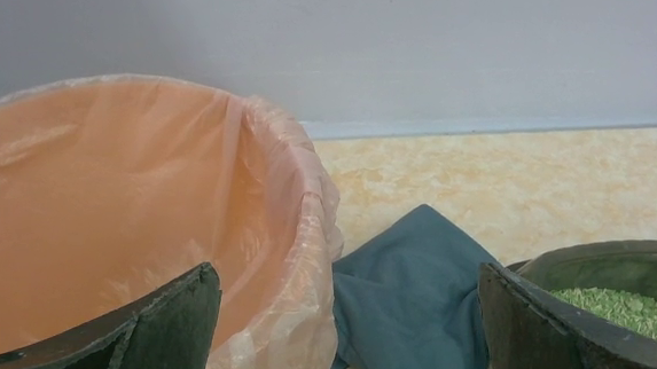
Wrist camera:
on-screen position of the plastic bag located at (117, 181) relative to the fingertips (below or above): Above.
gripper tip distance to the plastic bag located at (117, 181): 26 centimeters.
